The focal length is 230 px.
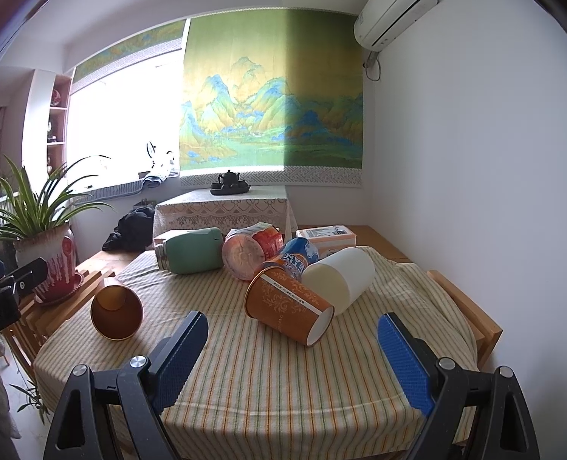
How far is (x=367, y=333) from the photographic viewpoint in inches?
9.87

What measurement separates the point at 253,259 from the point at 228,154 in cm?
155.4

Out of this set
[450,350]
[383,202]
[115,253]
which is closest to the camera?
[450,350]

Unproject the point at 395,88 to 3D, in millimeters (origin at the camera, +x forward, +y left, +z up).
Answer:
(1241, -742, 981)

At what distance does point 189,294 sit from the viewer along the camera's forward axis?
34.2 cm

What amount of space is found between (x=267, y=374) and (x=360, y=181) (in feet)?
5.938

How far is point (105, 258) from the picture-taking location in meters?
1.239

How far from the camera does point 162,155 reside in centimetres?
223.3

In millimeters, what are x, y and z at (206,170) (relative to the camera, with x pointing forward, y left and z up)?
(1761, 612, 480)

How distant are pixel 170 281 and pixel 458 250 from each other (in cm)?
106.9

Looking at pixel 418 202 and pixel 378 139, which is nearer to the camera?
pixel 418 202

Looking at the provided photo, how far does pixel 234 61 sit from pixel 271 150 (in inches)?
33.41

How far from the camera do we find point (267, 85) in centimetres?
156.8

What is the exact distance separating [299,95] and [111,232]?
82.86 inches

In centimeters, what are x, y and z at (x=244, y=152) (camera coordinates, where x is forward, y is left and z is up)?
(172.9, 30.2, 60.6)

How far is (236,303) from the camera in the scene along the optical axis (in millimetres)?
322

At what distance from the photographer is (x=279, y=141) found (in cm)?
170.9

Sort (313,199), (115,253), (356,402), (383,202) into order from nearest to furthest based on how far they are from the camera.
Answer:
(356,402)
(115,253)
(383,202)
(313,199)

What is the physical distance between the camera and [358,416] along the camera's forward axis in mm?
143

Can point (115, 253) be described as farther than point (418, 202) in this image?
Yes

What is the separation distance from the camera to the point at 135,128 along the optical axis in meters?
1.947

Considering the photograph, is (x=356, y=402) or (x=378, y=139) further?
(x=378, y=139)

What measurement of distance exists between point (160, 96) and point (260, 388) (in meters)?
2.443
